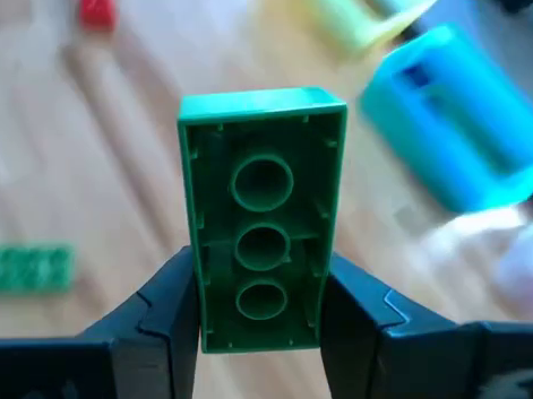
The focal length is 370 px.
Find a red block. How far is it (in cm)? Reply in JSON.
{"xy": [93, 11], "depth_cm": 35.9}
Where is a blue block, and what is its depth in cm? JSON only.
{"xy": [475, 140], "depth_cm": 44.1}
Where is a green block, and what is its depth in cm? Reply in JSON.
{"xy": [261, 137], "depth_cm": 7.9}
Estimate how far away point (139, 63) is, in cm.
37.3
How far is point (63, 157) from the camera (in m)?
0.314
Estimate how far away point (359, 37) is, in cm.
39.8
